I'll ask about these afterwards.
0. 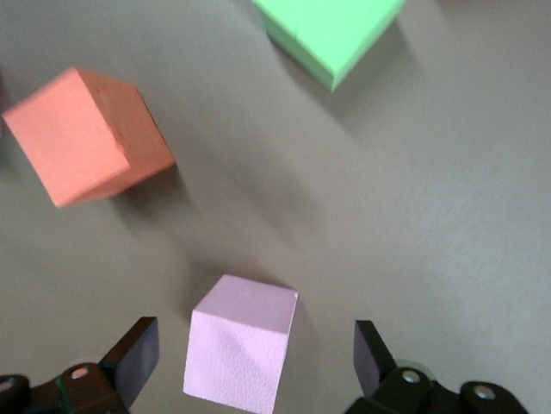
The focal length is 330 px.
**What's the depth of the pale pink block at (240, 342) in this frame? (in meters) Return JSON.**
{"estimate_m": 0.20}

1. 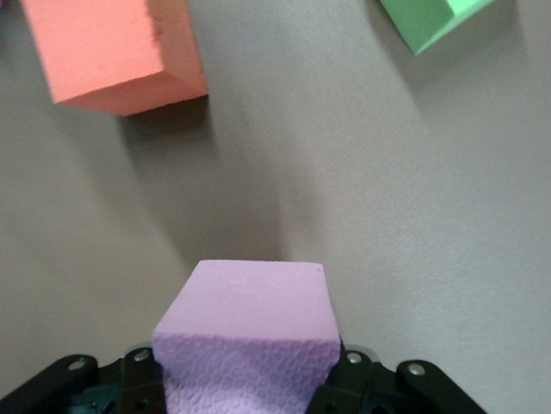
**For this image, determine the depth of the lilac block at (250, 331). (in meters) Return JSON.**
{"estimate_m": 0.11}

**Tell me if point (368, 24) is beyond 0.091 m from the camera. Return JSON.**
{"estimate": true}

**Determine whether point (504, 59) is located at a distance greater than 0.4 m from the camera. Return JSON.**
{"estimate": false}

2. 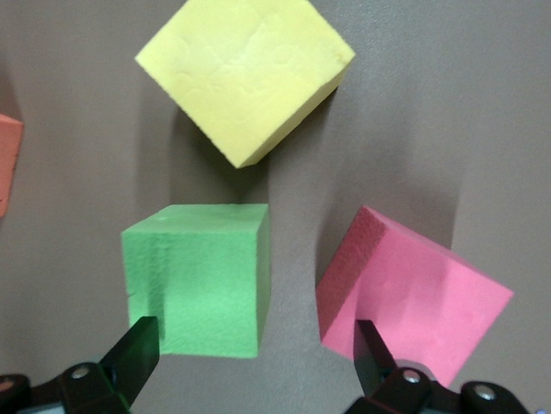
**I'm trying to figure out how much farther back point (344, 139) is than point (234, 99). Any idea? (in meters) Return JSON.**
{"estimate_m": 0.06}

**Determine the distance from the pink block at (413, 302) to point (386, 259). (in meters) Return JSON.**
{"estimate_m": 0.02}

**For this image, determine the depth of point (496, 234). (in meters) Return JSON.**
{"estimate_m": 0.19}

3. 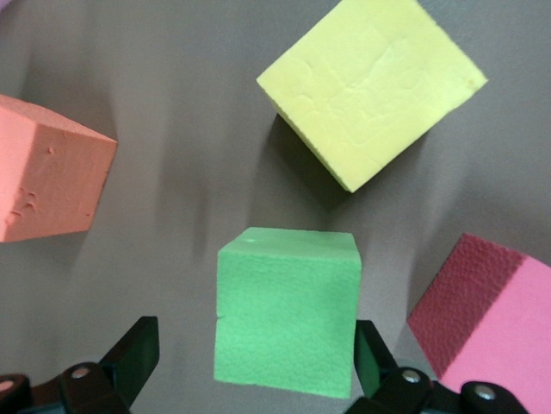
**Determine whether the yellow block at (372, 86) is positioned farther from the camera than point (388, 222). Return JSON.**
{"estimate": false}

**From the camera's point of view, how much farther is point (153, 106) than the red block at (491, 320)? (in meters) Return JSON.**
{"estimate_m": 0.08}

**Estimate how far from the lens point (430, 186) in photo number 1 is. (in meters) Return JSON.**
{"estimate_m": 0.20}

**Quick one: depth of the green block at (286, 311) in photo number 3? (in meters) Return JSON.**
{"estimate_m": 0.14}

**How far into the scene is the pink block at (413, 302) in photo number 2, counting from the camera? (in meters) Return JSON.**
{"estimate_m": 0.14}

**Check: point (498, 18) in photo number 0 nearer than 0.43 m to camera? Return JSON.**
{"estimate": true}

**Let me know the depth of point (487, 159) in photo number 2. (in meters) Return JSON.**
{"estimate_m": 0.18}

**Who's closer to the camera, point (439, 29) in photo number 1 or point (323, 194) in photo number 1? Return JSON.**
{"estimate": "point (439, 29) in photo number 1"}

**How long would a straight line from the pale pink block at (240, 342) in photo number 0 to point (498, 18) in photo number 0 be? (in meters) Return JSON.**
{"estimate_m": 0.25}

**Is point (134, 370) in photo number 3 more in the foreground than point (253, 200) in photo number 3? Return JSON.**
{"estimate": true}

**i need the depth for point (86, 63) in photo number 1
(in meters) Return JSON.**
{"estimate_m": 0.15}

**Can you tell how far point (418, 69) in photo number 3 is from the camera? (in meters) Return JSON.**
{"estimate_m": 0.12}

